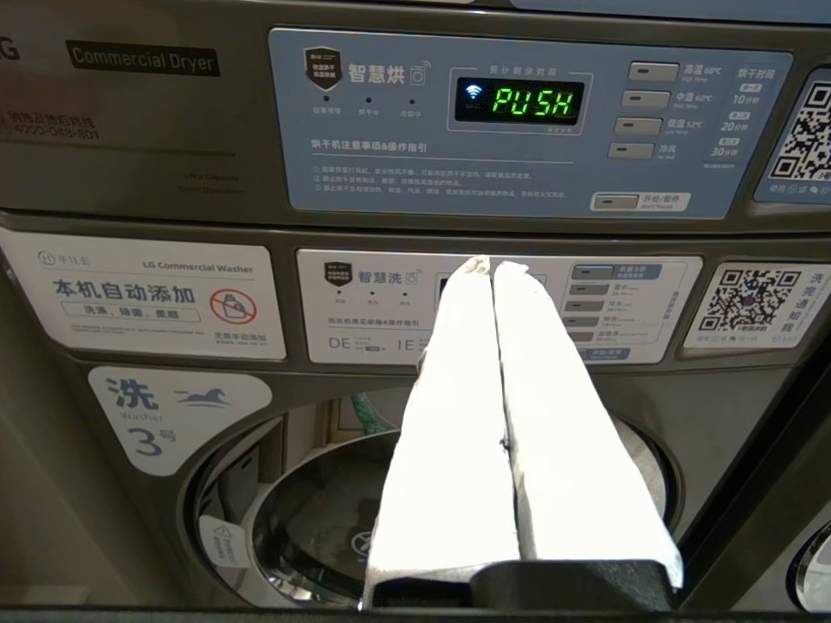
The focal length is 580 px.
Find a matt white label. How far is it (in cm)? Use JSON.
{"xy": [164, 297], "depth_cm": 40.6}
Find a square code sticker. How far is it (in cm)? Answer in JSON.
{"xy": [763, 301], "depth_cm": 44.1}
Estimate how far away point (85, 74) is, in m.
0.305
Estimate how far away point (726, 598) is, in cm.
81.5
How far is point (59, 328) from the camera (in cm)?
43.5
